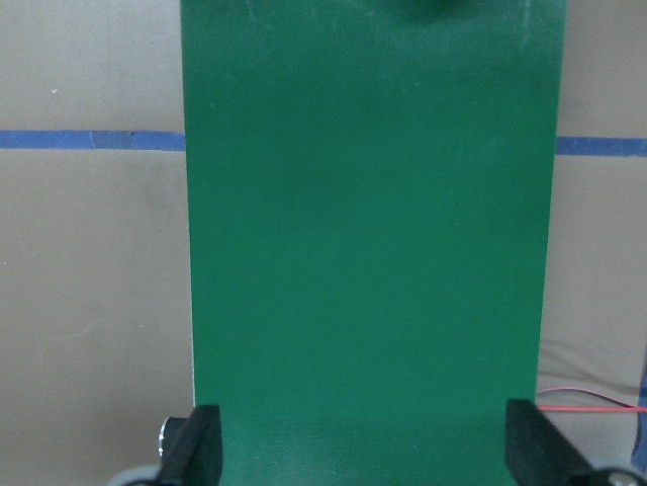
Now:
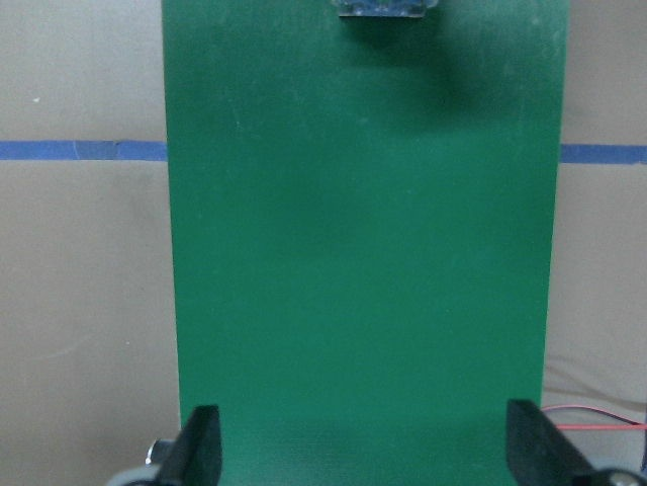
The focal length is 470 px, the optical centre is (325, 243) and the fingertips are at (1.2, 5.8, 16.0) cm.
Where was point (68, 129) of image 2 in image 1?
[84, 119]
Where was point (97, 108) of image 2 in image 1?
[113, 100]
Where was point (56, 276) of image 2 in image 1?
[72, 261]
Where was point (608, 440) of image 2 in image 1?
[603, 423]
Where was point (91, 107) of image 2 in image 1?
[107, 98]
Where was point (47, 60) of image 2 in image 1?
[64, 52]
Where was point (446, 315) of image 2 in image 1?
[445, 303]
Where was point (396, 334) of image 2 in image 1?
[398, 324]
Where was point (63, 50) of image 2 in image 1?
[80, 42]
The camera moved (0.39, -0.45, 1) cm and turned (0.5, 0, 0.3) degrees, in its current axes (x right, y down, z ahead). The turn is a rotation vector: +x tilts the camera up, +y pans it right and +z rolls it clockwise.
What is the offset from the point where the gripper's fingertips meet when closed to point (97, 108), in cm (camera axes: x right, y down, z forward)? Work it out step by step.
In image 1: (113, 100)
Lens distortion: small
Without the rotation = (113, 100) rotated by (-0.5, 0, -0.3) degrees = (113, 106)
Shift in x = 113 - 97 = 16 px
Pixels from centre = 113 - 325 = -212 px
Depth = (focal length · move right - pixels from centre · move ahead) / shift = (470 · 0.39 - (-212) · 1) / 16 = (183.3 - (-212)) / 16 = 395.3 / 16 = 24.7 cm
Right of the camera = (x - centre x) · depth / focal length = (97 - 325) · 24.7 / 470 = -12.0 cm
Down from the camera = (y - centre y) · depth / focal length = (108 - 243) · 24.7 / 470 = -7.1 cm
Offset = (right, down, depth) - fingertips = (-12.0, -7.1, 24.7) - (1.2, 5.8, 16.0) = (-13.2, -12.9, 8.7) cm
Is that point where the fingertips would close? no
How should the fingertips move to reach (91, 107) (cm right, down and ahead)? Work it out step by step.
In image 1: (107, 98)
Lens distortion: small
Without the rotation = (107, 98) rotated by (-0.5, 0, -0.3) degrees = (107, 104)
Shift in x = 107 - 91 = 16 px
Pixels from centre = 107 - 325 = -218 px
Depth = (focal length · move right - pixels from centre · move ahead) / shift = (470 · 0.39 - (-218) · 1) / 16 = (183.3 - (-218)) / 16 = 401.3 / 16 = 25.1 cm
Right of the camera = (x - centre x) · depth / focal length = (91 - 325) · 25.1 / 470 = -12.5 cm
Down from the camera = (y - centre y) · depth / focal length = (107 - 243) · 25.1 / 470 = -7.3 cm
Offset = (right, down, depth) - fingertips = (-12.5, -7.3, 25.1) - (1.2, 5.8, 16.0) = (-13.7, -13.1, 9.1) cm
Is that point where the fingertips would close? no
